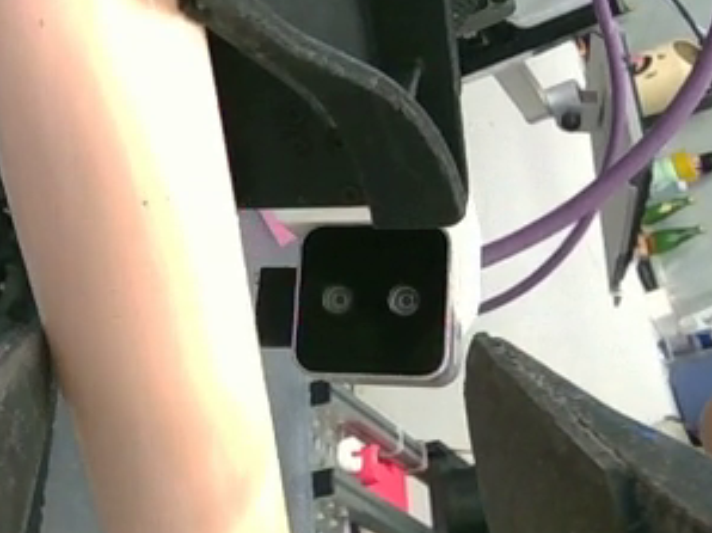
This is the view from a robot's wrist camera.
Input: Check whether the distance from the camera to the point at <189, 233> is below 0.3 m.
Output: yep
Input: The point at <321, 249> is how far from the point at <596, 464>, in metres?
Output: 0.170 m
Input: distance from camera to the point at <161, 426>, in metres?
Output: 0.136 m
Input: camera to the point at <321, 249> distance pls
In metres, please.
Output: 0.259 m
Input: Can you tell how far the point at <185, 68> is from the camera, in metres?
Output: 0.129 m
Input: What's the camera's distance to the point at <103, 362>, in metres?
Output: 0.133 m
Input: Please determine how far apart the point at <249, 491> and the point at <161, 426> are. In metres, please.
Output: 0.020 m
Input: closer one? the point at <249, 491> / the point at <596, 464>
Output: the point at <596, 464>
